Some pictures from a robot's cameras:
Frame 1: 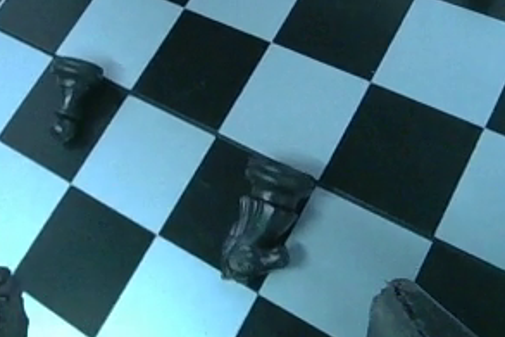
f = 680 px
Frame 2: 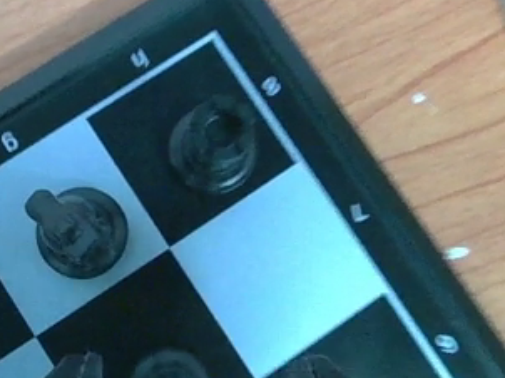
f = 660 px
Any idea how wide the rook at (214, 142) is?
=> 0.018 metres
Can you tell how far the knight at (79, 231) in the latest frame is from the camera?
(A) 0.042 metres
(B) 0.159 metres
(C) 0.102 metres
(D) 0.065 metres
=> C
